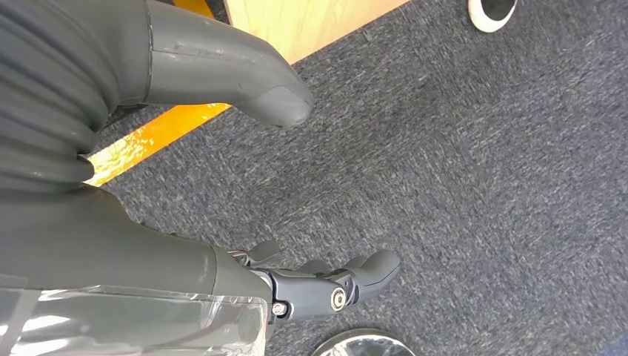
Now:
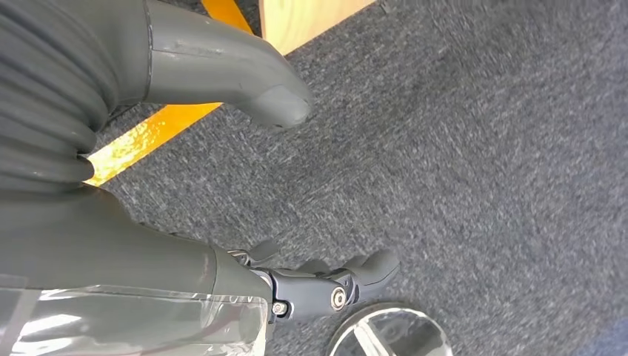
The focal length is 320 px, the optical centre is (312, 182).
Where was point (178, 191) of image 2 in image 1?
[154, 209]
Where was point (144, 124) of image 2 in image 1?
[123, 142]
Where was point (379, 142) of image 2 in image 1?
[358, 166]
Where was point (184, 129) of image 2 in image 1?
[162, 147]
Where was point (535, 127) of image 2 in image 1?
[514, 156]
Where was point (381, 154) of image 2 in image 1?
[359, 178]
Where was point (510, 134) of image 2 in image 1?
[489, 162]
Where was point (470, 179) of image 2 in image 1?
[449, 206]
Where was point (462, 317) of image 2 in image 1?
[439, 346]
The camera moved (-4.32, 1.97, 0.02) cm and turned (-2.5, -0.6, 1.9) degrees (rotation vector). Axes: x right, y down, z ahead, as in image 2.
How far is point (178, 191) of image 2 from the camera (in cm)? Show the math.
In image 1: (154, 209)
Lens distortion: small
With the camera's turn undone = (154, 209) rotated by (2.5, 0.6, -1.9) degrees = (159, 200)
Parallax in x = 159 − 178 = -19 px
Pixels from centre = 159 − 312 = -153 px
Depth = (focal length × move right − pixels from centre × move ahead) ÷ parallax = (320 × (-4.32) − (-153) × 0.02) ÷ (-19) = (-1382.4 − (-3.06)) ÷ (-19) = -1379.34 ÷ (-19) = 72.6 cm
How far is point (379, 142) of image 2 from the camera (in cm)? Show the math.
In image 1: (358, 166)
Lens distortion: small
With the camera's turn undone = (358, 166) rotated by (2.5, 0.6, -1.9) degrees = (361, 150)
Parallax in x = 361 − 379 = -18 px
Pixels from centre = 361 − 312 = 49 px
Depth = (focal length × move right − pixels from centre × move ahead) ÷ parallax = (320 × (-4.32) − 49 × 0.02) ÷ (-18) = (-1382.4 − 0.98) ÷ (-18) = -1383.38 ÷ (-18) = 76.9 cm
